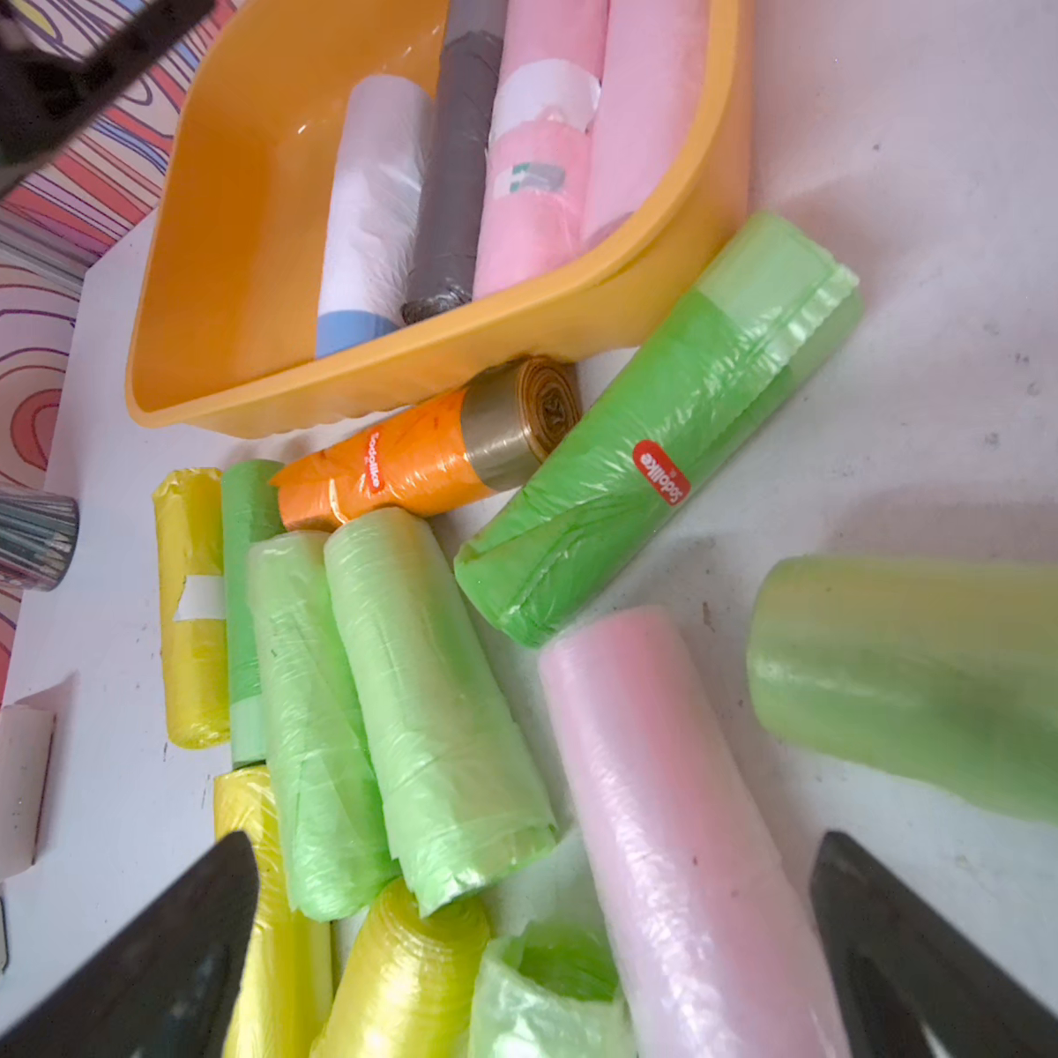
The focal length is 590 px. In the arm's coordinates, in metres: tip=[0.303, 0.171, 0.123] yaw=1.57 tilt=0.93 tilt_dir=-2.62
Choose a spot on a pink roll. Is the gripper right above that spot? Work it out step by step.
Pink roll: pixel (667, 808)
Spot straight below the gripper: (699, 815)
Gap right in the image ≈ -0.008 m
Gap up in the image ≈ 0.001 m
Image right, in the arm's axes = (cos(yaw), sin(yaw)) = (cos(1.57), sin(1.57)) = (0.001, 1.000)
Image up, in the arm's axes = (-sin(yaw), cos(yaw)) = (-1.000, 0.001)
Move = gap right × image right + gap up × image up = -0.008 × (0.001, 1.000) + 0.001 × (-1.000, 0.001) = (-0.001, -0.008) m
New position = tip + move = (0.303, 0.171) + (-0.001, -0.008) = (0.302, 0.163) m
Length of the move = √((-0.001)² + (-0.008)²) = 0.008 m
Lined up (within 0.02 m)? 0.008 < 0.02, so yes
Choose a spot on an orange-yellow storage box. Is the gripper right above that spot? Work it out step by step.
Orange-yellow storage box: pixel (227, 229)
Spot straight below the gripper: (699, 815)
Gap right in the image ≈ -0.298 m
Gap up in the image ≈ 0.319 m
Image right, in the arm's axes = (cos(yaw), sin(yaw)) = (cos(1.57), sin(1.57)) = (0.001, 1.000)
Image up, in the arm's axes = (-sin(yaw), cos(yaw)) = (-1.000, 0.001)
Move = gap right × image right + gap up × image up = -0.298 × (0.001, 1.000) + 0.319 × (-1.000, 0.001) = (-0.319, -0.298) m
New position = tip + move = (0.303, 0.171) + (-0.319, -0.298) = (-0.016, -0.127) m
Length of the move = √((-0.319)² + (-0.298)²) = 0.437 m
Lined up (within 0.02 m)? 0.437 ≥ 0.02, so no
